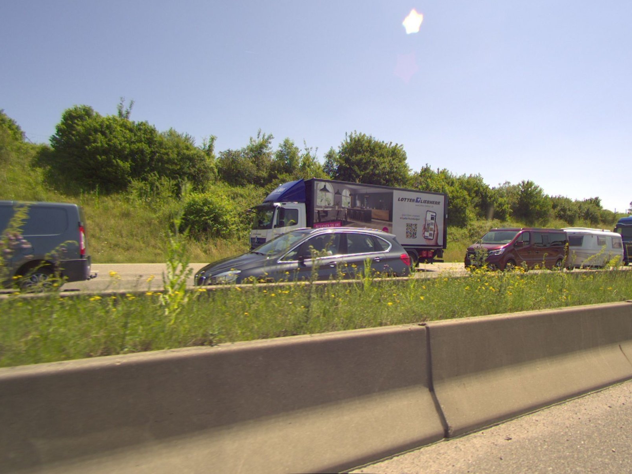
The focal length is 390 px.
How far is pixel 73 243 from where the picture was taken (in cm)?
835

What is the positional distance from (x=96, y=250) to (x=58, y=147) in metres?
23.8

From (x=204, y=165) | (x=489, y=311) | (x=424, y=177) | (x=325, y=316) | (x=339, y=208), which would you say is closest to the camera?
(x=325, y=316)

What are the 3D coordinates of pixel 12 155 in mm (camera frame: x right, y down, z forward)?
(-20051, -5162, 26919)

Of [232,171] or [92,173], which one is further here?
[232,171]

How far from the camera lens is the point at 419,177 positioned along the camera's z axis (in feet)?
138

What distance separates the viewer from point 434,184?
129 feet

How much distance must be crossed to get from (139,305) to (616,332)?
527cm

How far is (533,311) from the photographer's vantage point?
380cm

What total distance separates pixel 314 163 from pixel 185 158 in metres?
10.5

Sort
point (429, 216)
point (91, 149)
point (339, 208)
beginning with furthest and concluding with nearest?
point (91, 149) → point (429, 216) → point (339, 208)

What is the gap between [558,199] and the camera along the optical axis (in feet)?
174

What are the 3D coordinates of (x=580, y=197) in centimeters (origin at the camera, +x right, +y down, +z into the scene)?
(4138, -590, 5882)

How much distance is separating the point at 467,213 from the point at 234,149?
24194mm

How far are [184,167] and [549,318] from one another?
28633 mm

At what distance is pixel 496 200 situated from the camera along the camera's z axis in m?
44.6

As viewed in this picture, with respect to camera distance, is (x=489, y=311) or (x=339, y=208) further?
(x=339, y=208)

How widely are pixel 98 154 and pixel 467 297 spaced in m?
28.4

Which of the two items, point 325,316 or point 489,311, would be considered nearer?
point 325,316

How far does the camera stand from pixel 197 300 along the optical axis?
3.52 meters

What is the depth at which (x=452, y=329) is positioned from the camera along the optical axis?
3237 mm

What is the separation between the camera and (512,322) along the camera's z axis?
3612mm

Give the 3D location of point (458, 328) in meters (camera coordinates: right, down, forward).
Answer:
(1.24, 0.76, 3.31)
